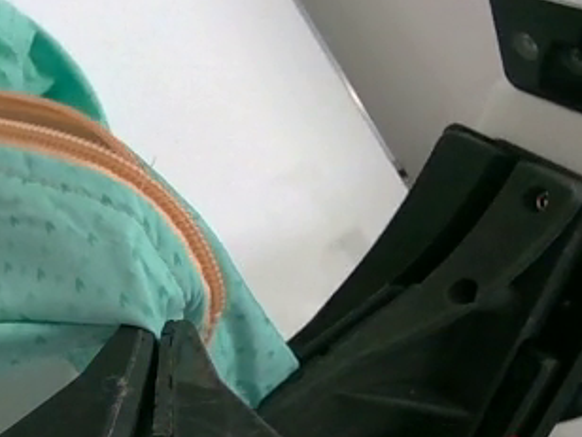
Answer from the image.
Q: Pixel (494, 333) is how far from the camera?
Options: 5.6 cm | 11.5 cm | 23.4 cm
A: 23.4 cm
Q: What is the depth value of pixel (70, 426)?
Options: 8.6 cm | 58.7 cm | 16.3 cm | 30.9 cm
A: 8.6 cm
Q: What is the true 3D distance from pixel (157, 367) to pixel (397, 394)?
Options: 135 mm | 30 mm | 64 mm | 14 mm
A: 135 mm
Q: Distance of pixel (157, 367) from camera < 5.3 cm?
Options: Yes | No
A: No
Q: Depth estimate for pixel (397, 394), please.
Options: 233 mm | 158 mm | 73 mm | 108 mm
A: 233 mm
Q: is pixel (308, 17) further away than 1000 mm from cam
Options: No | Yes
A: No
